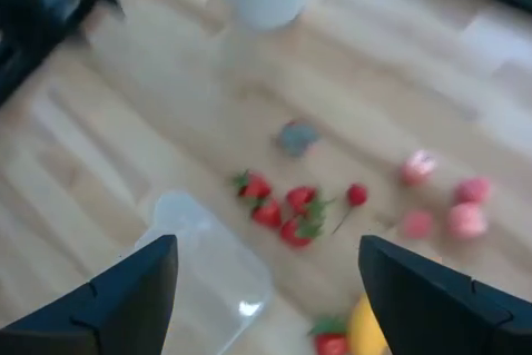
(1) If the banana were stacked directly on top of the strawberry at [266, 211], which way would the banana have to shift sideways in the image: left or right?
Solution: left
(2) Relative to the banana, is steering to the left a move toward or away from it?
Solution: away from
